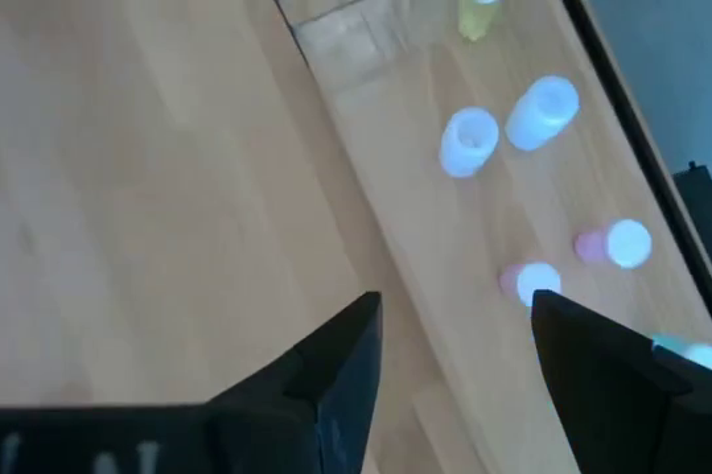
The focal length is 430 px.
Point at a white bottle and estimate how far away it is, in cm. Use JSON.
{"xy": [544, 111], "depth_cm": 25.2}
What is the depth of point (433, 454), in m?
0.342
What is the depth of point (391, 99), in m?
0.313
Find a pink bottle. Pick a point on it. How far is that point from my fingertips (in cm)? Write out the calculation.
Where the fingertips would meet: at (460, 305), depth ≈ 10.9 cm
Pink bottle: at (618, 243), depth ≈ 24.3 cm
Forward = object depth - fingertip depth = 24.3 - 10.9 = 13.4 cm
Right of the fingertips ≈ 10.4 cm
Down from the fingertips ≈ -1.3 cm
Straight-line distance = √(forward² + right² + down²) = √(13.4² + 10.4² + (-1.3)²) = 17.0 cm
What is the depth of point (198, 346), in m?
0.346
